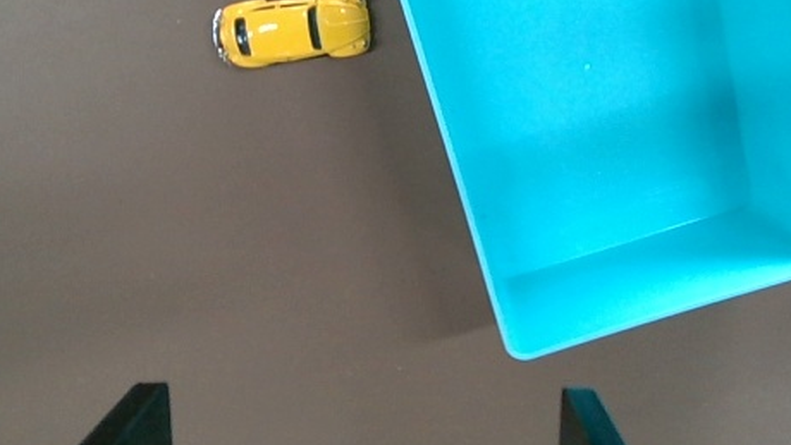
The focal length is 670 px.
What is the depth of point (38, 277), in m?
0.53
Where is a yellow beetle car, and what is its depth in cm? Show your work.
Position in the image: (263, 30)
Edge pixels: (213, 39), (368, 19)
Size in the image = √((368 − 213)² + (39 − 19)²) = 156 px
True size ≈ 11.1 cm
Distance from the camera = focal length × true size / size in the image = 670 × 11.1 / 156 = 47.7 cm
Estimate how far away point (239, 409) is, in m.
0.57
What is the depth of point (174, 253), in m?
0.53
